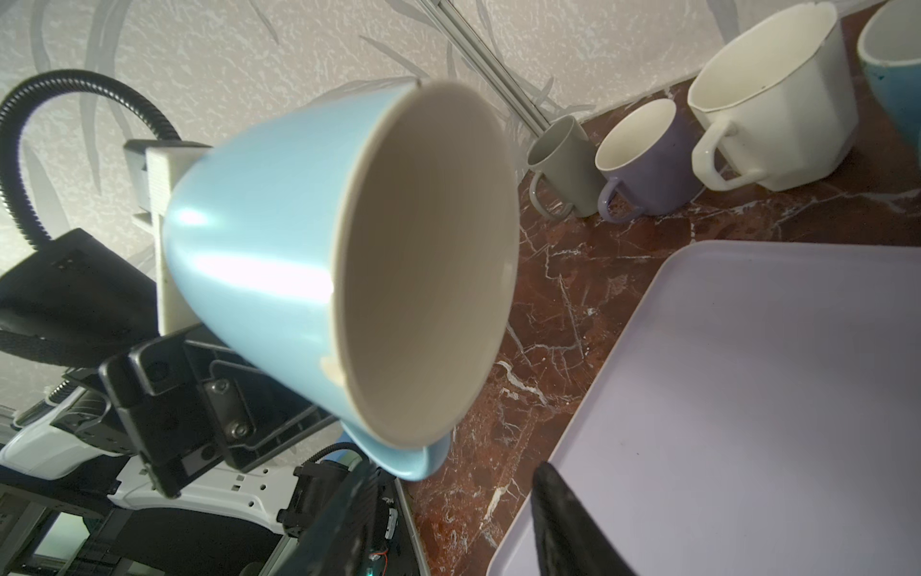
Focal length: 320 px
### Hey, is the handle seen at (721, 128) more than 66 centimetres away from the gripper's fingertips if you measure in a straight line? Answer yes or no.
No

### Is moving the gripper left a move toward the light-blue mug seen at (340, 226)? Answer yes or no.
Yes

### The handle seen at (721, 128) doesn't move. Which direction in the frame, up or down, does the light-blue mug seen at (340, 226) have to travel to reach it?
Up

### quick depth q: does the light-blue mug seen at (340, 226) need to go farther from the cam or closer to the cam to get to the handle seen at (721, 128)?
Farther

